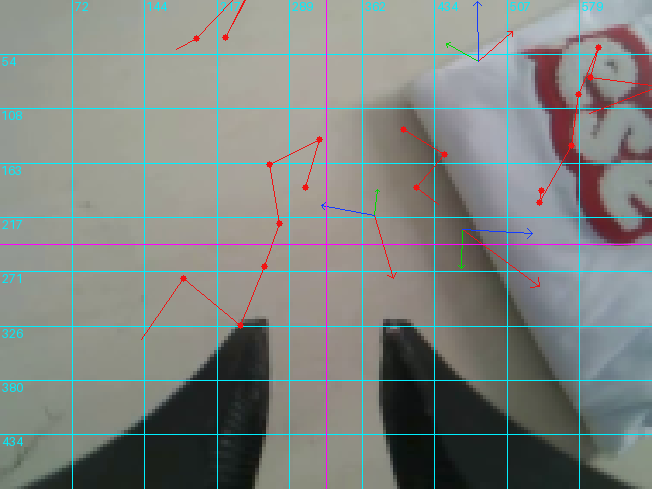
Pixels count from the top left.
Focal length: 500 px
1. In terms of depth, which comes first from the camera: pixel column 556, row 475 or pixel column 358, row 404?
Pixel column 556, row 475.
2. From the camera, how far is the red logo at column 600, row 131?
About 286 mm.
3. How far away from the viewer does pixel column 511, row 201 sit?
About 277 mm.
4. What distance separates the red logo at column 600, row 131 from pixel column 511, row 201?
About 67 mm.
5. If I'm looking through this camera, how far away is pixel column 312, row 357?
About 267 mm.
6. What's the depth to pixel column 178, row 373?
About 258 mm.
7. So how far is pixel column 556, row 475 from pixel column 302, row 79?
About 273 mm.
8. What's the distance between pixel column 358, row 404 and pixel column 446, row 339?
About 60 mm.
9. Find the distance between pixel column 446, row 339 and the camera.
About 278 mm.
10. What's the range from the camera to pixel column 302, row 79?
About 304 mm.
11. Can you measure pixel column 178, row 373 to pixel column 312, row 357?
About 69 mm.
